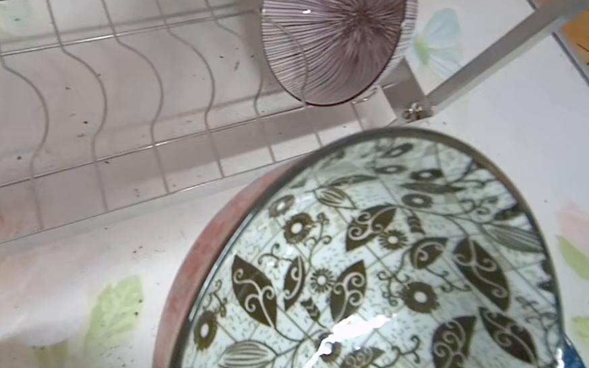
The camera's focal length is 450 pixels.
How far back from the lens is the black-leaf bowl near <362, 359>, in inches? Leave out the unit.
6.7
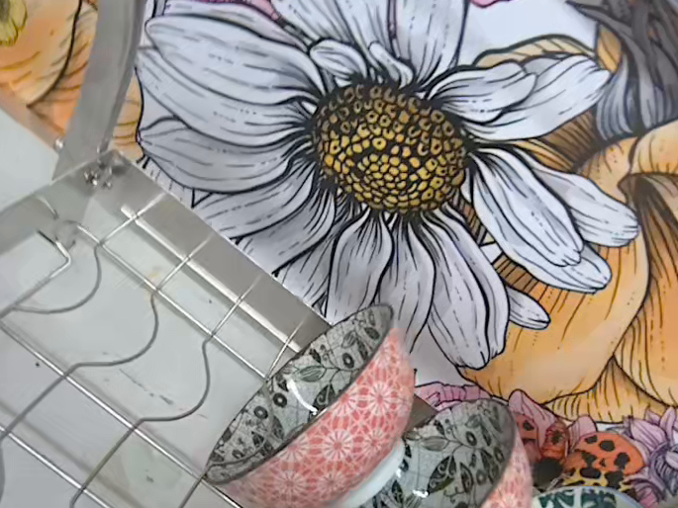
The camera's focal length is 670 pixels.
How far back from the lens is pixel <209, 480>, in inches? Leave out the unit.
12.0
